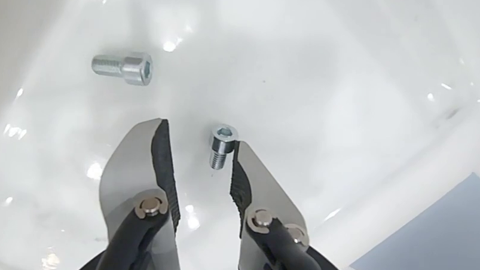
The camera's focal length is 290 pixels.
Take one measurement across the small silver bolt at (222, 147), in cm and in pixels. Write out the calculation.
Actual size ~ 2.2 cm
Edge pixels: (220, 169), (226, 125)
Size in pixels = sqrt((226 - 220)**2 + (169 - 125)**2) = 44 px
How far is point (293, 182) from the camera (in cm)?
15.7
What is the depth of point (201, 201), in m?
0.161
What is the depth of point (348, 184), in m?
0.159
